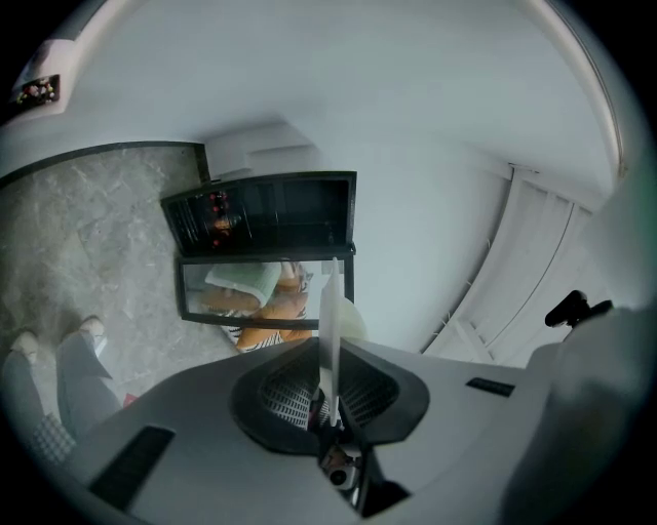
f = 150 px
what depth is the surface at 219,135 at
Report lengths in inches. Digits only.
27.2
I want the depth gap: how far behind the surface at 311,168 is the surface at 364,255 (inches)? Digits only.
15.5
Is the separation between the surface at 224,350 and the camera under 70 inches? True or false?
True.
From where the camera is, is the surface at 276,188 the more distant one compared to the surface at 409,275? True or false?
False.
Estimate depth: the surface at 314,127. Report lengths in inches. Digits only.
29.4
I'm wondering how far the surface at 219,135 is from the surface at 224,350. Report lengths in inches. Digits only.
60.6
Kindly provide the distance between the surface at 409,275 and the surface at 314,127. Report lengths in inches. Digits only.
57.4
